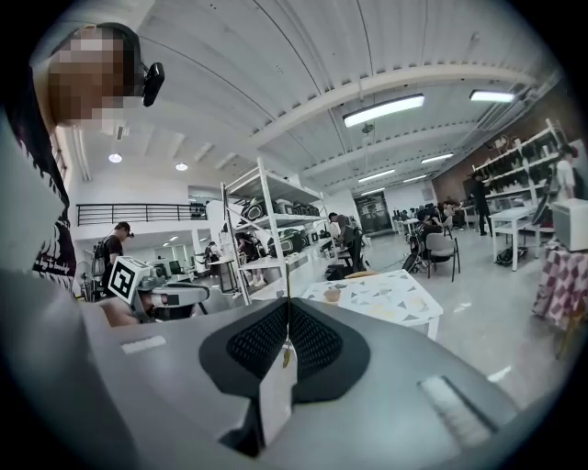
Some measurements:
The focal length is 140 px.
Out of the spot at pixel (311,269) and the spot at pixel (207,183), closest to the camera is the spot at pixel (311,269).
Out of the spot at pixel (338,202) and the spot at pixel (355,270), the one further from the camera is the spot at pixel (338,202).
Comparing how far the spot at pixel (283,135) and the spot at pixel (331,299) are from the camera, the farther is the spot at pixel (283,135).
